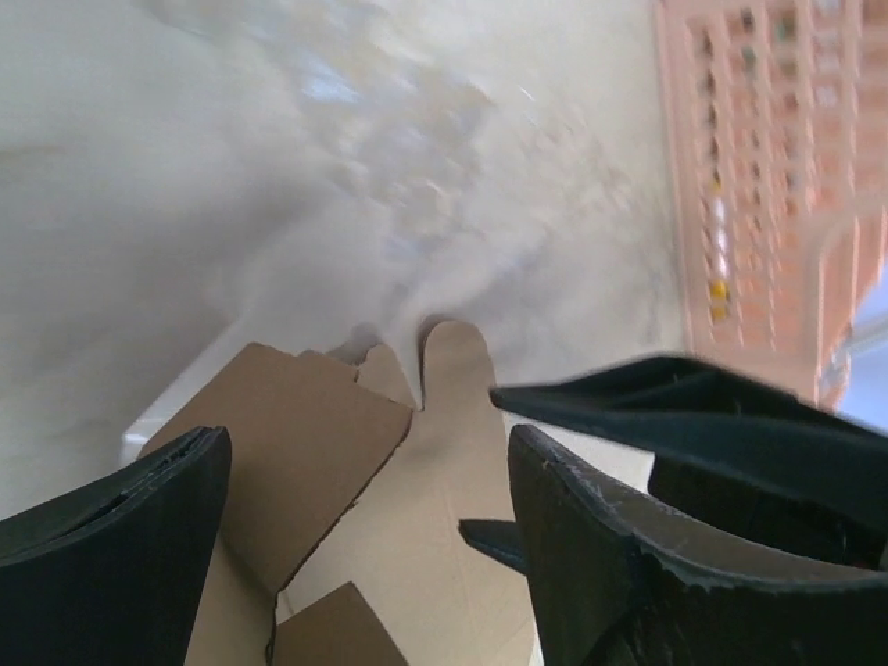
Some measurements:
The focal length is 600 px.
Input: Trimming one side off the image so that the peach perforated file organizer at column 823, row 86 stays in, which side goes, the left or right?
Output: left
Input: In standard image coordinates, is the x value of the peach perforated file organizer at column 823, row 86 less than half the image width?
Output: no
